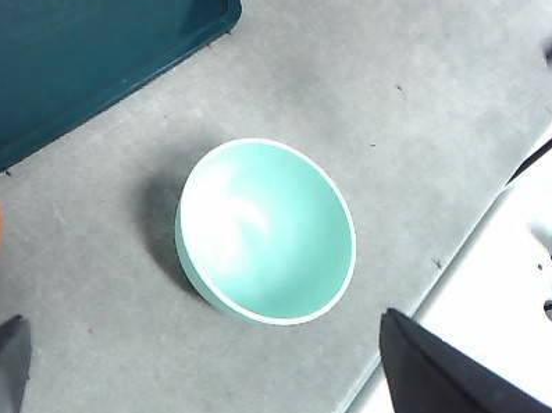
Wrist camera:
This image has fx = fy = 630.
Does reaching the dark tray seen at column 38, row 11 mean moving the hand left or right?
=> Confirmed: left.
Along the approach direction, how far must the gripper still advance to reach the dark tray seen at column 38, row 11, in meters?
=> 0.36 meters or so.
